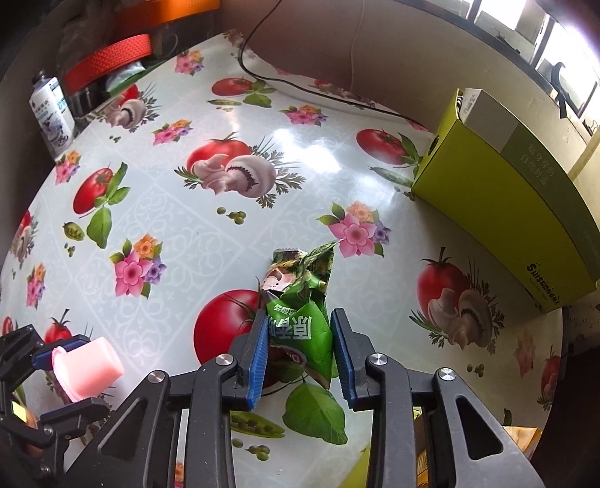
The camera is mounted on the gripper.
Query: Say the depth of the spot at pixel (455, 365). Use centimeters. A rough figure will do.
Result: Close to 14 centimeters.
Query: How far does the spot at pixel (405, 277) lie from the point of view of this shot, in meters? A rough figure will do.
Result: Roughly 0.17 meters from the viewpoint.
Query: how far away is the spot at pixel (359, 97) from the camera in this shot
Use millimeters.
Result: Roughly 295 millimeters from the viewpoint.
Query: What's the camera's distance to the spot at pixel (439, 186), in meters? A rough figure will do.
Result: About 0.18 meters from the camera.
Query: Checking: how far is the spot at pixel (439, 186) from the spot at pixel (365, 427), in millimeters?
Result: Roughly 213 millimeters in a straight line.
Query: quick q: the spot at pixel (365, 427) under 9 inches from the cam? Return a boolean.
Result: true
